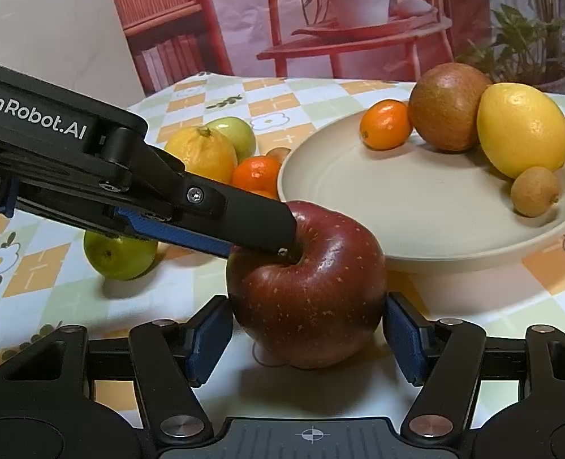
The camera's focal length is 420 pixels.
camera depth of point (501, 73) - 972 mm
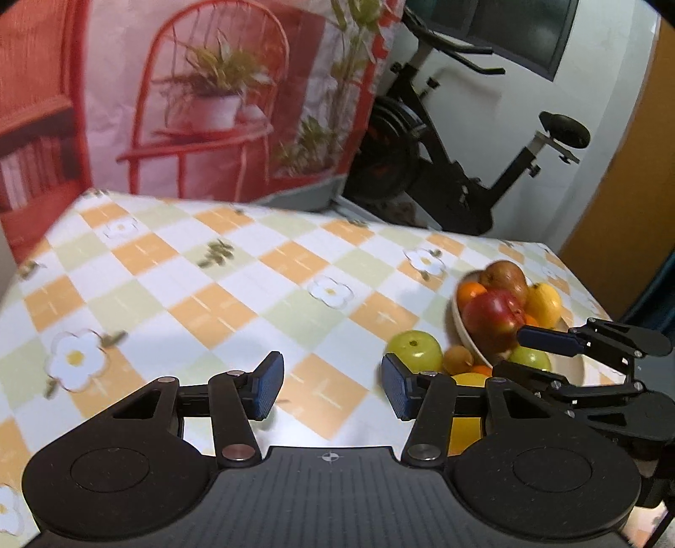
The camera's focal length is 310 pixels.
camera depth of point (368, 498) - 47 mm
